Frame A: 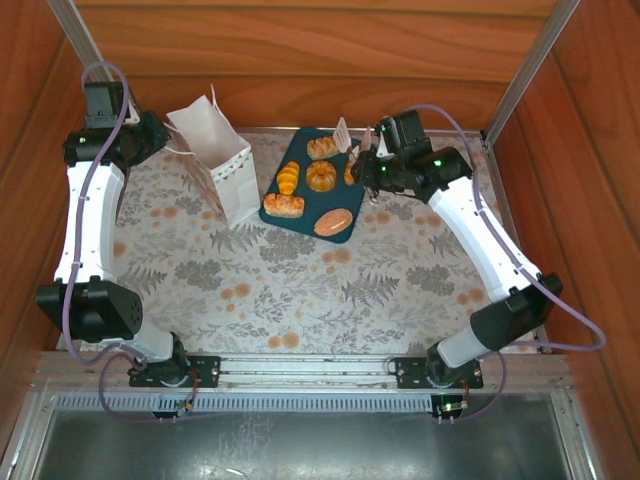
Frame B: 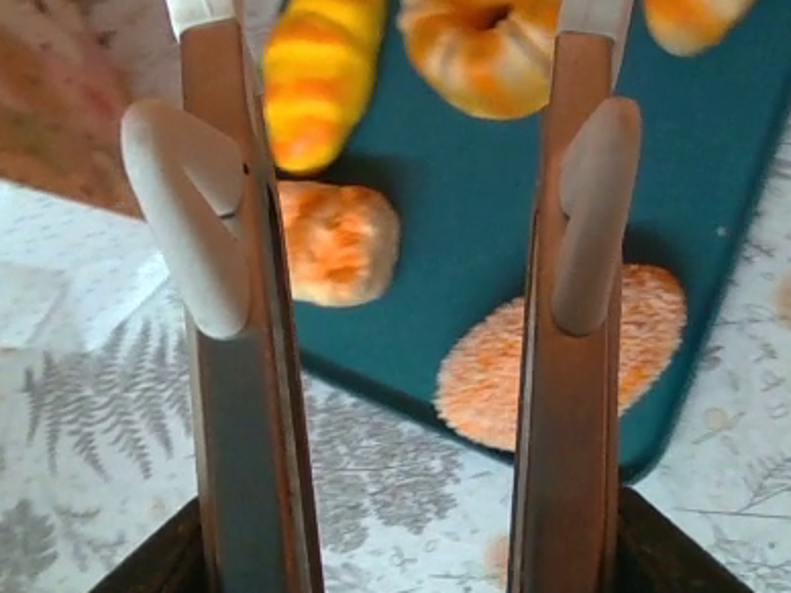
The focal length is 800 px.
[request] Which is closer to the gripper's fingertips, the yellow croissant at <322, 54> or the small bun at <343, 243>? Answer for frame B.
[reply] The small bun
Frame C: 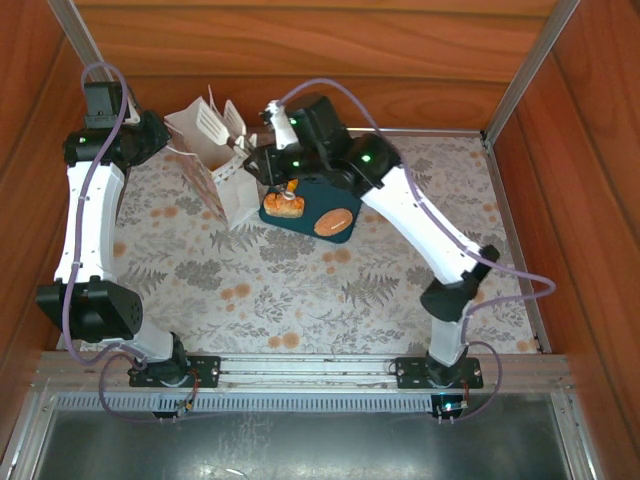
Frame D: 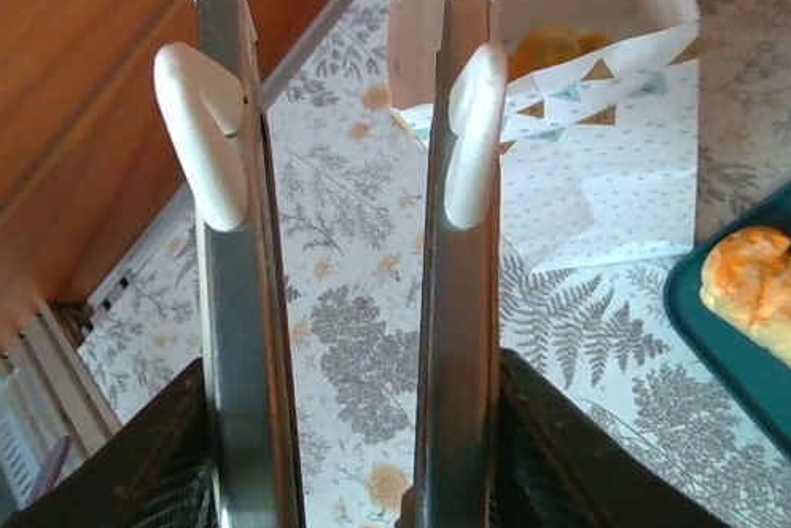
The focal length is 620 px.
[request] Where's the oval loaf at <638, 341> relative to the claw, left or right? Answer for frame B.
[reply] Right
